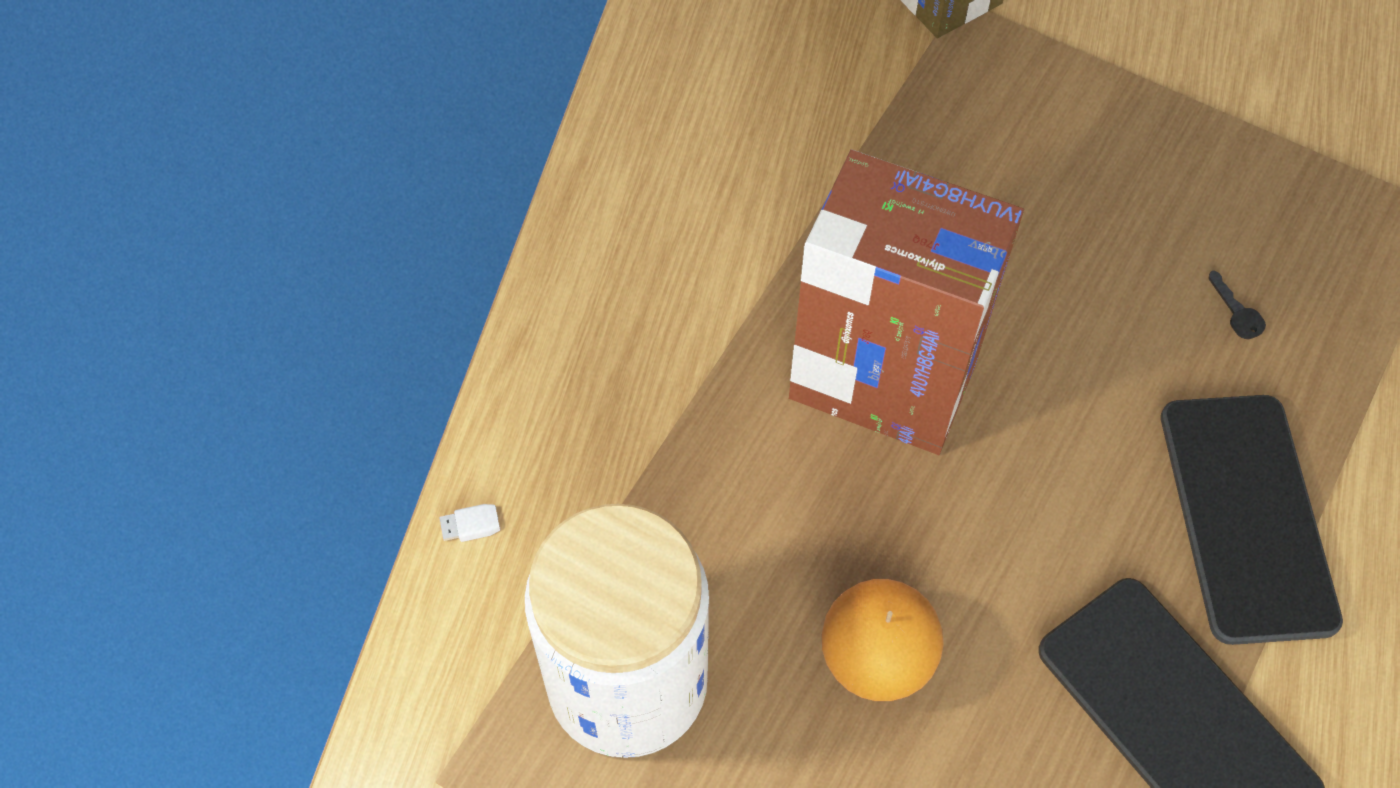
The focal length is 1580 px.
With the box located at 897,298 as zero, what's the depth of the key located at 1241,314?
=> 16.3 cm
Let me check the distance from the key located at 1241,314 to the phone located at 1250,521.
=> 14.1 cm
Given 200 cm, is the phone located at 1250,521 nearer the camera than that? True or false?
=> true
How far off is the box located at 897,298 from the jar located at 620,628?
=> 22.3 cm
